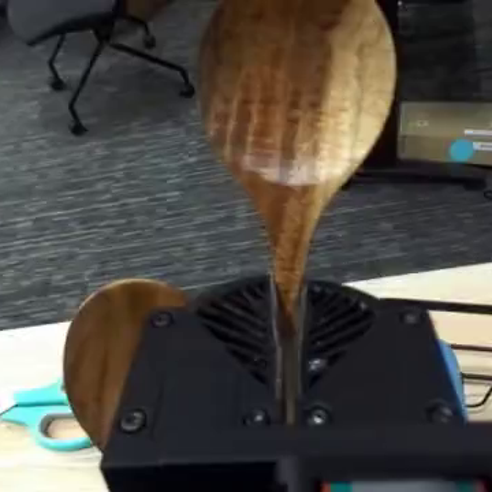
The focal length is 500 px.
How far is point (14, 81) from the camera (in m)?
2.664
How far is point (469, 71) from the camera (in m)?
2.160
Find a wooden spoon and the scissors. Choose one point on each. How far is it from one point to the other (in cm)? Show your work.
Wooden spoon: pixel (107, 325), depth ≈ 21.4 cm
Scissors: pixel (34, 407), depth ≈ 42.6 cm
Gap in the image plane ≈ 17.3 cm
Depth gap = 42.6 − 21.4 = 21.2 cm
Distance = √(gap in the image plane² + depth gap²) = √(17.3² + 21.2²) = 27.4 cm
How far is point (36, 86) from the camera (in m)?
2.599
